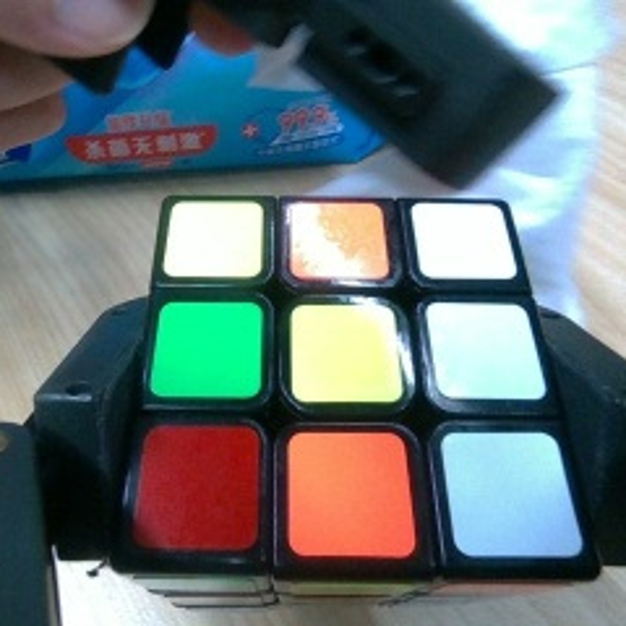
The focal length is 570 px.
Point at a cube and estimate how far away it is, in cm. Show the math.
Pixel: (345, 379)
Endpoints: (139, 401), (559, 401)
Size in the image = 559 - 139 = 420 px
Real size ≈ 5.8 cm
Distance = focal length * real size / size in the image = 570 * 5.8 / 420 = 7.9 cm
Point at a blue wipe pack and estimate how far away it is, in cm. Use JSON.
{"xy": [199, 123], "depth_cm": 22.4}
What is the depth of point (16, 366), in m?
0.193
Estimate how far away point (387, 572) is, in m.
0.066
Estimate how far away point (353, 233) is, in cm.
9.1
